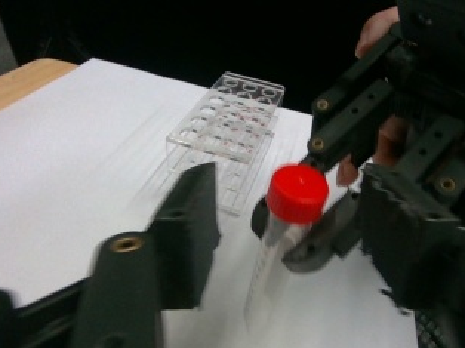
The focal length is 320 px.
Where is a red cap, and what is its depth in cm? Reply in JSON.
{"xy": [296, 196], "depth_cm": 11.0}
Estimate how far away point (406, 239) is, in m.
0.075
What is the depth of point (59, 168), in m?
0.339
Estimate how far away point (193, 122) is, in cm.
31.6
